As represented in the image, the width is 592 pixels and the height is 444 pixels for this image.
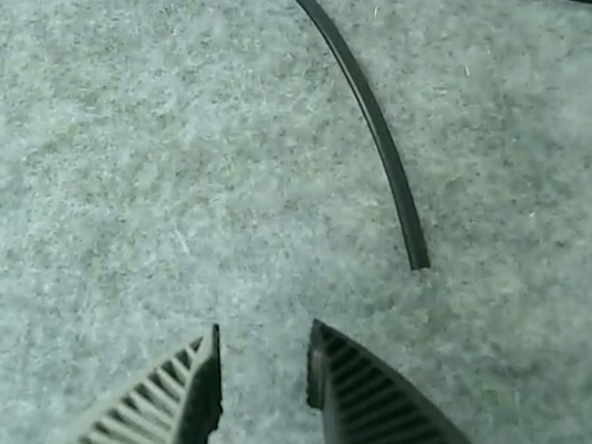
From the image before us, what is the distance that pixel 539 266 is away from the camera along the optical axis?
0.535 feet

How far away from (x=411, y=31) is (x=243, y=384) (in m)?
0.126

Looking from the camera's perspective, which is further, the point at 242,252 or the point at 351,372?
the point at 242,252

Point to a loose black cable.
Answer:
(369, 116)

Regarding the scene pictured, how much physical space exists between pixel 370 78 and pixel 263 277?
0.075 m

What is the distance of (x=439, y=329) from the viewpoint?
160 millimetres

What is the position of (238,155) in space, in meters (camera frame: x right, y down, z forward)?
(-0.019, -0.021, 0.186)

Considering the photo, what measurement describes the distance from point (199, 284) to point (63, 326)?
43mm

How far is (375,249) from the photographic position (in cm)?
17.0

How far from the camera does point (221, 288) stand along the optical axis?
171 mm

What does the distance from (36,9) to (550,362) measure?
0.696 ft

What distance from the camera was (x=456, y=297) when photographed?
16.2 cm

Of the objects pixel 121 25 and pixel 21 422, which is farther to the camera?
pixel 121 25

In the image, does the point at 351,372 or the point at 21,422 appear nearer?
the point at 351,372

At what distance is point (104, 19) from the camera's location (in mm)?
214

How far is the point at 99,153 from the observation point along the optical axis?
0.193 m

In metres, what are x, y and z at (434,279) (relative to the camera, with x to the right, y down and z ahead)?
(0.039, 0.016, 0.165)

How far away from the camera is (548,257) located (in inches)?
6.45
